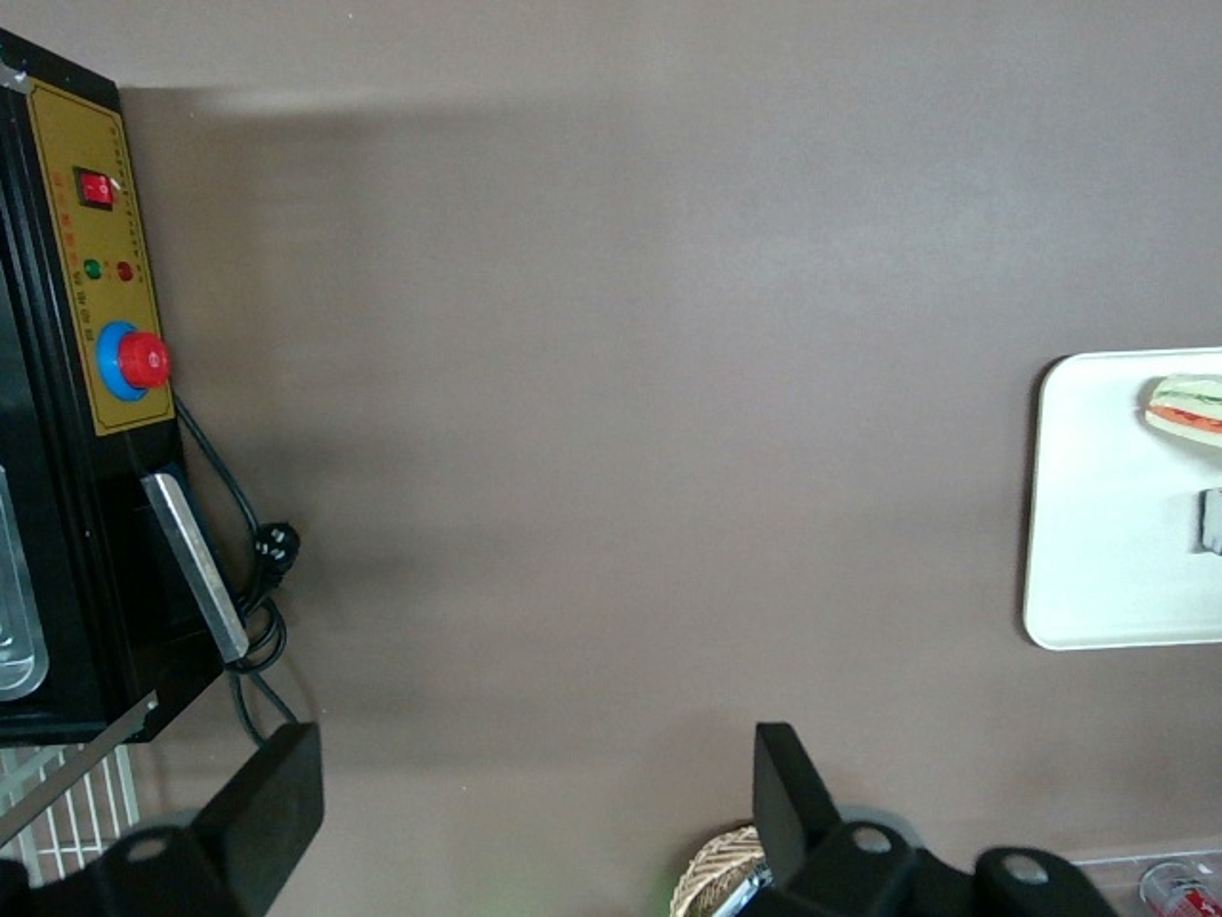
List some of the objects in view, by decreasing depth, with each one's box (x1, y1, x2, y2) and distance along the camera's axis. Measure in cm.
wicker basket: [670, 825, 768, 917], 65.0 cm
white tray: [1023, 348, 1222, 650], 63.8 cm
white wire rack: [0, 695, 157, 886], 62.7 cm
black power cord: [174, 395, 300, 745], 59.3 cm
black control box: [0, 31, 221, 745], 47.9 cm

